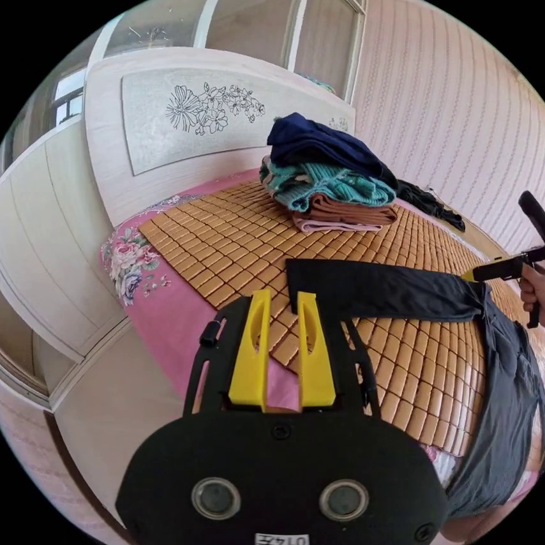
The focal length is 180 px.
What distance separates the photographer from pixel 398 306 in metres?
0.303

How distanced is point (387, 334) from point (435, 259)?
1.453 feet

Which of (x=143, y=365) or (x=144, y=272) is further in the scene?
(x=144, y=272)

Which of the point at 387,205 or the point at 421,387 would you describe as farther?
the point at 387,205

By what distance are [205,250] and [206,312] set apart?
163 mm

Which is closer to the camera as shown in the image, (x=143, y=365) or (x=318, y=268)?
(x=143, y=365)

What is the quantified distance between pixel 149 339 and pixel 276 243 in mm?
330

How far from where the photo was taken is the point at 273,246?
41.8cm

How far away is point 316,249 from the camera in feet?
1.378

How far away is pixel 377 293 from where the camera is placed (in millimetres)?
326

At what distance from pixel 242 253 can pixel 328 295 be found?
0.672 feet

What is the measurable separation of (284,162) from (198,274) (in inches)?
12.34

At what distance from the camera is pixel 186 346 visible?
0.808 ft

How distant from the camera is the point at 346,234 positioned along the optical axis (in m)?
0.493

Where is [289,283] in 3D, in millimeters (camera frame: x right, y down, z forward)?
(31, 21, 335)

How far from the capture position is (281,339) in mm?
260

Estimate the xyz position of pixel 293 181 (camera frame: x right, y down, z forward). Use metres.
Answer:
(0.048, -0.229, 0.422)

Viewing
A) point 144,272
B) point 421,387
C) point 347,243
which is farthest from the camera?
point 347,243

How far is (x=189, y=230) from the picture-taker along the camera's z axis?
0.454 metres

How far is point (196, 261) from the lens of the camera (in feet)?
1.215

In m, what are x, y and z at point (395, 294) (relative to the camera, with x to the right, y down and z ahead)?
(0.261, 0.043, 0.326)

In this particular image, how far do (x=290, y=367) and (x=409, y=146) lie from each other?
2.380 meters

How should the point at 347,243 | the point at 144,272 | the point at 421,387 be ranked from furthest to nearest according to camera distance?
the point at 347,243
the point at 144,272
the point at 421,387
